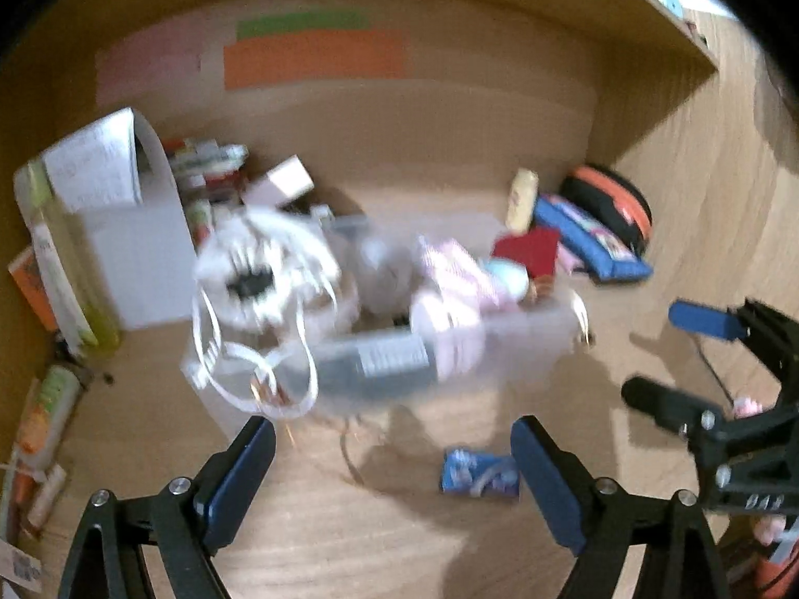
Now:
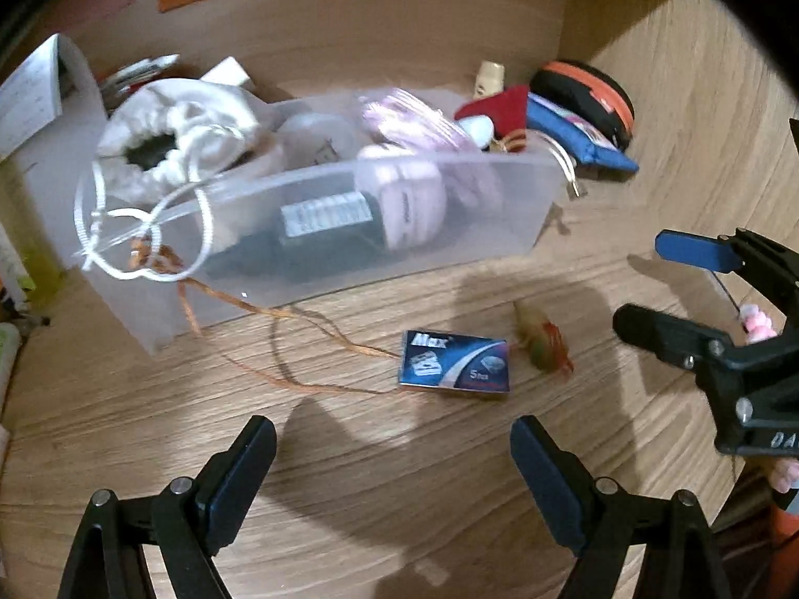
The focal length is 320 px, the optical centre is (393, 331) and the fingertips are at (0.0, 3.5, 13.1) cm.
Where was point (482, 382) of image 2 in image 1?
[500, 493]
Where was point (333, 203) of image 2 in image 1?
[399, 346]
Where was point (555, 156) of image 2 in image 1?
[573, 309]
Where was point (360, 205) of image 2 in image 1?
[420, 350]
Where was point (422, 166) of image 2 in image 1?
[471, 327]
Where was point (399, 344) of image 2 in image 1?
[442, 458]
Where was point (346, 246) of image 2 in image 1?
[407, 380]
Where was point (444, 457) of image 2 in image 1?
[469, 540]
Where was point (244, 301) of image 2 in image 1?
[322, 413]
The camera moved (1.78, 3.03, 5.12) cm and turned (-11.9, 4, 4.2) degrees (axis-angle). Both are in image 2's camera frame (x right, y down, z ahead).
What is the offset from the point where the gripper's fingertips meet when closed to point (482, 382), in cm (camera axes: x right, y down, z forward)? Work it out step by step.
Match in image 1: (500, 493)
Lens distortion: too large to triangulate
Depth ≈ 13.0 cm
Right of the camera ≈ 3.8 cm
Down from the camera ≈ 2.2 cm
Offset = (right, down, depth) − fingertips = (3.8, 2.2, 13.0) − (0.0, 3.5, 13.1) = (3.8, -1.3, -0.1) cm
If I closed now, would that point be between the fingertips? maybe
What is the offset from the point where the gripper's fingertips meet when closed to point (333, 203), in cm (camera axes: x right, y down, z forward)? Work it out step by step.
Match in image 1: (399, 346)
Lens distortion: too large to triangulate
Depth ≈ 12.2 cm
Right of the camera ≈ -2.4 cm
Down from the camera ≈ -5.3 cm
Offset = (right, down, depth) − fingertips = (-2.4, -5.3, 12.2) − (0.0, 3.5, 13.1) = (-2.4, -8.8, -0.9) cm
If I closed now, would that point be between the fingertips? no
